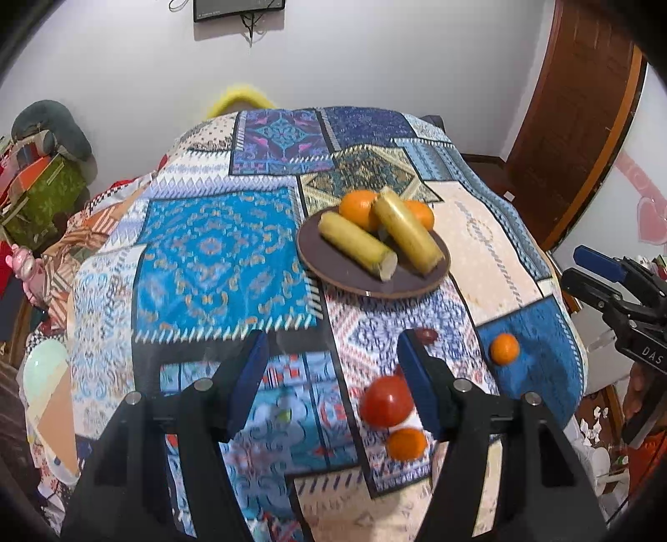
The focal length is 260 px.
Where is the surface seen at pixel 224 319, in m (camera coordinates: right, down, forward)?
(-0.118, 0.054, 0.252)

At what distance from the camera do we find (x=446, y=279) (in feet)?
1.008

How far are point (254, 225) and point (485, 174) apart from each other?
2.024 meters

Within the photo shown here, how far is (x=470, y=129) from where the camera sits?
4.976 feet

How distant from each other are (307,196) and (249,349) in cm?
34.8

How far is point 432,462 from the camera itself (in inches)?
6.81

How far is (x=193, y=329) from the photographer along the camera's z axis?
0.239 meters

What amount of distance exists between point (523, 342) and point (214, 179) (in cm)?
54.3

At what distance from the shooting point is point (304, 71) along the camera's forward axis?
3.233 ft

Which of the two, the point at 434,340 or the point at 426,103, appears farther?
the point at 426,103

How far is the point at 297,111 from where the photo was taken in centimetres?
55.5

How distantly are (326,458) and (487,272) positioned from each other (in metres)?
0.313

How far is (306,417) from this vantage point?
0.201 m

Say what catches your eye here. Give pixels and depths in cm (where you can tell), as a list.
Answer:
- wooden door [583,124]
- dark round plate [334,266]: 29.3 cm
- red tomato [384,402]: 18.3 cm
- patchwork cloth [216,250]: 30.0 cm
- small dark red fruit [425,334]

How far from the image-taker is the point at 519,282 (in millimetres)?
318

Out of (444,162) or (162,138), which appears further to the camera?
(162,138)

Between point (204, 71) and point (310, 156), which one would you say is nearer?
point (310, 156)

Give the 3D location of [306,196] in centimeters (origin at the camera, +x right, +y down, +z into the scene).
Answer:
(-4.7, -12.0, 41.2)
